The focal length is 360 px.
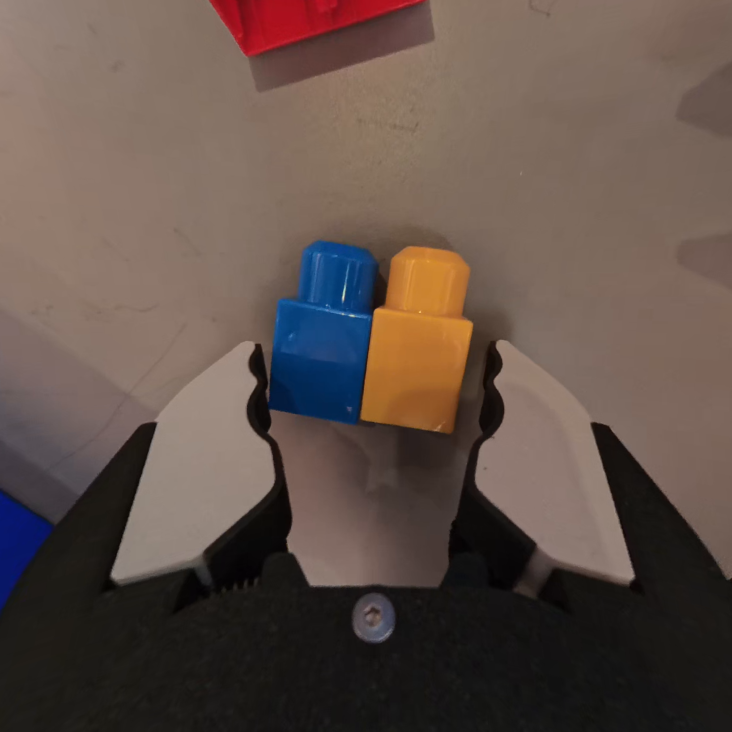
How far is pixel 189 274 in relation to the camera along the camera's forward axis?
15.1cm

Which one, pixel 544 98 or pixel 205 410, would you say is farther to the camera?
pixel 544 98

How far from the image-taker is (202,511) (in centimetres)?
6.8

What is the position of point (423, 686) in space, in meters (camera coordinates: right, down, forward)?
(0.007, 0.038, 0.043)

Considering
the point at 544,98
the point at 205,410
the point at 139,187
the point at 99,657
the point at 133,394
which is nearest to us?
the point at 99,657

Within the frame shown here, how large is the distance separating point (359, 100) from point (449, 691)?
0.515 ft

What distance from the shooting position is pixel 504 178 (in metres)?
0.13

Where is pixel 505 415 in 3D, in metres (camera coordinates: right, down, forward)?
(0.035, 0.012, 0.088)

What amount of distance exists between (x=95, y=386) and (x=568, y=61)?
225 mm

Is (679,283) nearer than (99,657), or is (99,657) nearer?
(99,657)

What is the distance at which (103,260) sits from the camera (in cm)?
15.4

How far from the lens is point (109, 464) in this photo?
0.258 ft

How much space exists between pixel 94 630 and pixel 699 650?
84 millimetres

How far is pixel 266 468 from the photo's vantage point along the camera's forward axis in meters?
0.08

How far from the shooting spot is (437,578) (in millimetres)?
170

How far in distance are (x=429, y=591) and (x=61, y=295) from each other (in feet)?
0.62

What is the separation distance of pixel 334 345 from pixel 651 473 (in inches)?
5.52

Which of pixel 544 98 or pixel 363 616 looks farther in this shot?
pixel 544 98

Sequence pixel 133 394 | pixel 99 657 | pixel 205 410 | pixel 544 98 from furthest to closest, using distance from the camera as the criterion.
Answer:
pixel 133 394
pixel 544 98
pixel 205 410
pixel 99 657

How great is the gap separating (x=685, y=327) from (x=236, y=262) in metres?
0.17

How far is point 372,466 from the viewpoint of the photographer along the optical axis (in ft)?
0.53

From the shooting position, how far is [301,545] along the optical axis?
17.5 centimetres

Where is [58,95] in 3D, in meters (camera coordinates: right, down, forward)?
(-0.115, -0.102, 0.141)
